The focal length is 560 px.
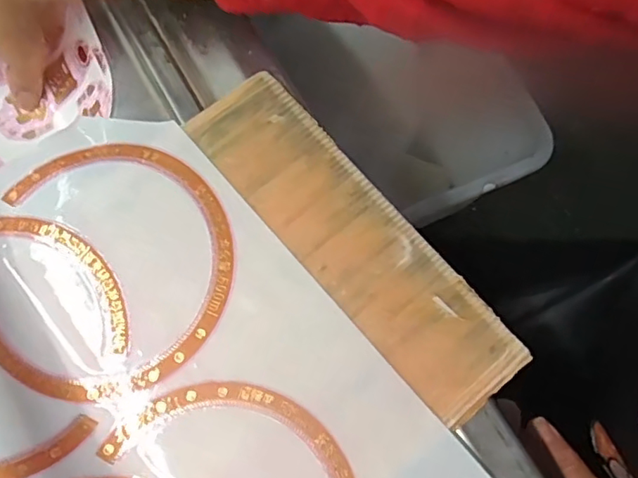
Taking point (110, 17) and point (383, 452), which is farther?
point (110, 17)

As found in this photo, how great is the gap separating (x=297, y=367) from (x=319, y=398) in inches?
0.76

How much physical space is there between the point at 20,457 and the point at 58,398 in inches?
1.20

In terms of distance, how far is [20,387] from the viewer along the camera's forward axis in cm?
27.1

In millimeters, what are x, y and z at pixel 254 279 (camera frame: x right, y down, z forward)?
(-35, 22, 301)

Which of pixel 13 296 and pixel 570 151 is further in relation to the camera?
pixel 570 151

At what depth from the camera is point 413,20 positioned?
274 mm

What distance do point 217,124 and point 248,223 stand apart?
0.065m

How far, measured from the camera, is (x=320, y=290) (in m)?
0.299

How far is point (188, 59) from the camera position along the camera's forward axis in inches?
13.83

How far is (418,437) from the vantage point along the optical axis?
278 millimetres

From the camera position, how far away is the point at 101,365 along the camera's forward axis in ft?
0.936

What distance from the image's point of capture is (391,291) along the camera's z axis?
300mm

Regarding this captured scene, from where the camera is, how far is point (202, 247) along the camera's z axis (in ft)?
1.014

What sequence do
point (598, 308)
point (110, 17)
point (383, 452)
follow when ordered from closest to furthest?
point (383, 452)
point (110, 17)
point (598, 308)

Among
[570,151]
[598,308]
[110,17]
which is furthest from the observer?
[570,151]

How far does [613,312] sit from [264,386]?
0.319 meters

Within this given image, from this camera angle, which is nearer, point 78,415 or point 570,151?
point 78,415

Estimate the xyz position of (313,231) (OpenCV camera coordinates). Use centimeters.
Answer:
(-0.3, -0.4, 30.8)

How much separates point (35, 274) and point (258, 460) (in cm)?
15.2

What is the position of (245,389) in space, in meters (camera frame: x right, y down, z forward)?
(-0.038, 0.077, 0.284)

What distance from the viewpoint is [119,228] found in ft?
1.019

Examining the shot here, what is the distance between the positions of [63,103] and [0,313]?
0.623ft
